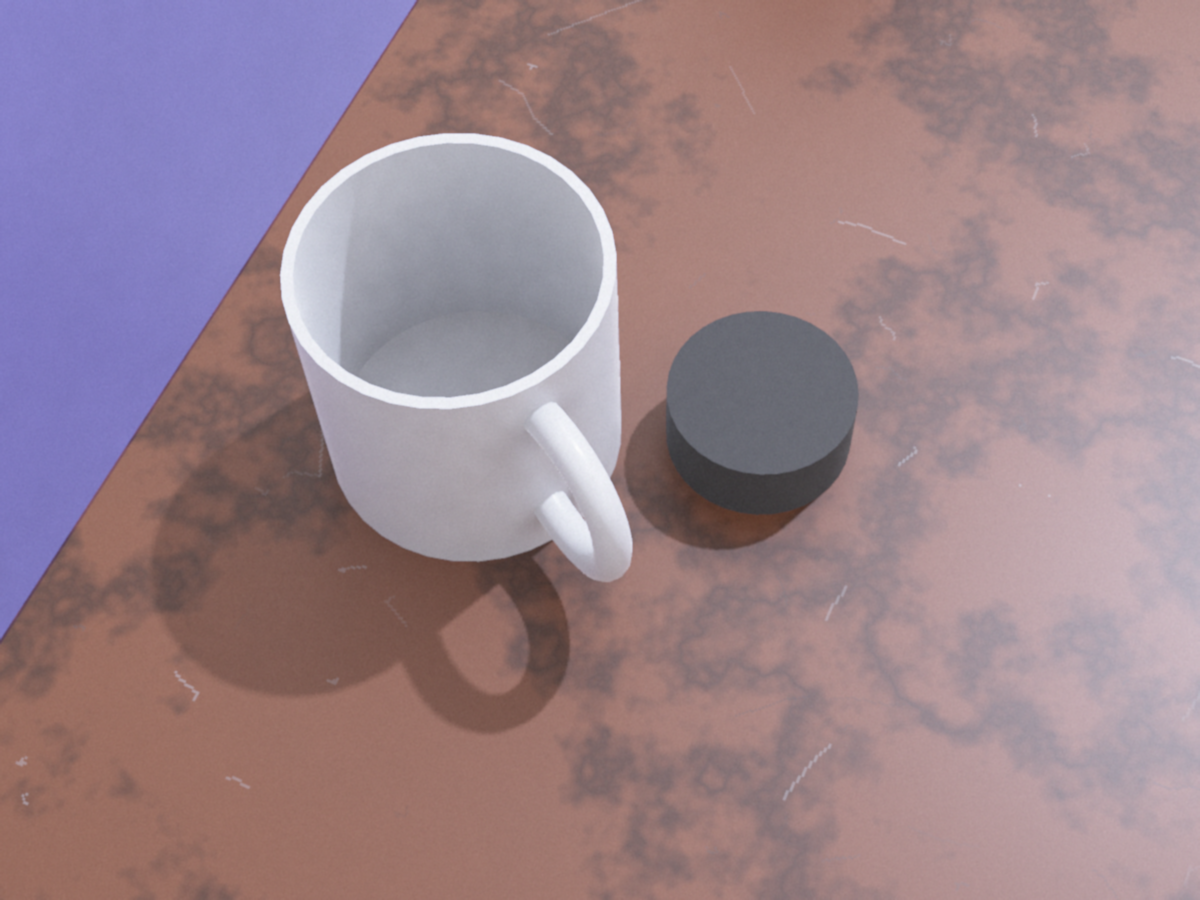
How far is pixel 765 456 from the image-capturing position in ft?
1.665

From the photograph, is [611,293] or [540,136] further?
[540,136]

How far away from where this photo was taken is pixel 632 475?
53.3 cm

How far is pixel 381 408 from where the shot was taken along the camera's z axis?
454mm

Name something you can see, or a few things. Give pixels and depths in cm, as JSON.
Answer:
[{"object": "cylinder", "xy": [760, 412], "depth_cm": 51.4}]

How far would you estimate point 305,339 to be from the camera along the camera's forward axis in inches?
18.08

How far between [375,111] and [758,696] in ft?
0.770

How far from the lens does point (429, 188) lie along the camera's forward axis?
1.655 feet

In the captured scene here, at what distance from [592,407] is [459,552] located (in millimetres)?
62

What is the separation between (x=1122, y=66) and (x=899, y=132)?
7.9cm

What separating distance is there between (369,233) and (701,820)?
0.594ft

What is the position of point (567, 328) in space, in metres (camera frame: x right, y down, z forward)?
(-0.010, -0.036, 0.546)

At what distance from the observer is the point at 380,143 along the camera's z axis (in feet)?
1.954

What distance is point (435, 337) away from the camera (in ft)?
1.814

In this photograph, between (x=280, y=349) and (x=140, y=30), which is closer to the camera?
(x=280, y=349)

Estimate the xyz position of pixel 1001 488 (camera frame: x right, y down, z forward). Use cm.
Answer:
(11.4, 1.1, 52.7)

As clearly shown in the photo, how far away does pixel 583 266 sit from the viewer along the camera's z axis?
0.507m
